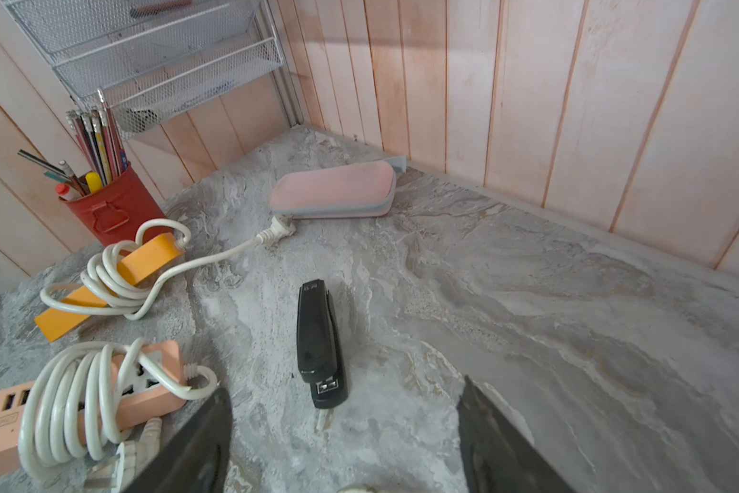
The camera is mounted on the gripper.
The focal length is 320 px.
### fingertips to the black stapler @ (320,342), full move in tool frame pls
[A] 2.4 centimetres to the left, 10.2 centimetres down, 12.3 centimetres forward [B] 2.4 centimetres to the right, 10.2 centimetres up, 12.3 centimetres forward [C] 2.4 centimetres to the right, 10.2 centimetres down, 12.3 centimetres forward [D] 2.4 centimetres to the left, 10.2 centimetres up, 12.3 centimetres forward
A

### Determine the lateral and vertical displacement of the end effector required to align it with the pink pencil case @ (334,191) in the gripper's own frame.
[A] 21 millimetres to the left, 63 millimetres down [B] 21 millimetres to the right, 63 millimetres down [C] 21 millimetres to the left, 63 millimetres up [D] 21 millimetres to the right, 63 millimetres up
A

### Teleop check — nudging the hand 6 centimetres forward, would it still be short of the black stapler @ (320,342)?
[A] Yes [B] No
A

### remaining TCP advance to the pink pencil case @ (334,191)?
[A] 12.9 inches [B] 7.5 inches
A

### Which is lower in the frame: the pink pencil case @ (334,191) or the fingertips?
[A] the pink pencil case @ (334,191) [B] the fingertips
B

